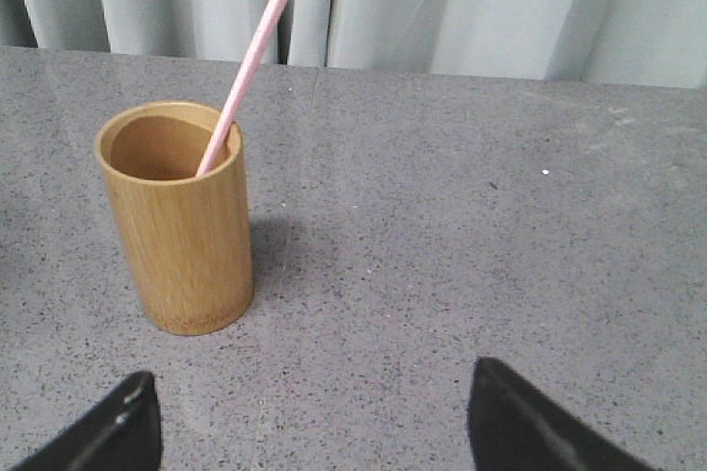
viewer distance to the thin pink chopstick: 331mm
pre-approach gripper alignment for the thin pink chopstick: left: 41mm and up: 41mm
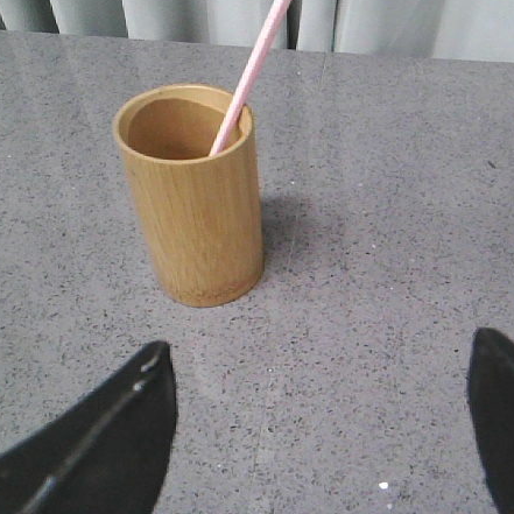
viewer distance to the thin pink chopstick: 323mm
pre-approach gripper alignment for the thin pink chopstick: left: 32mm and up: 56mm
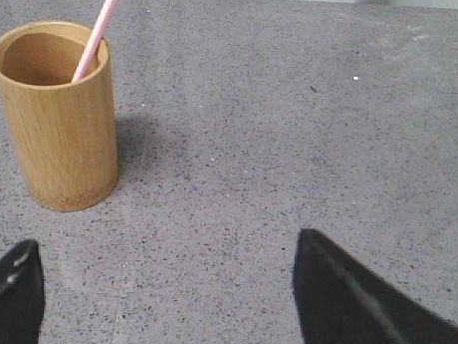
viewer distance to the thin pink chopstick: 340mm
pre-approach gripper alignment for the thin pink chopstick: left: 53mm and up: 17mm
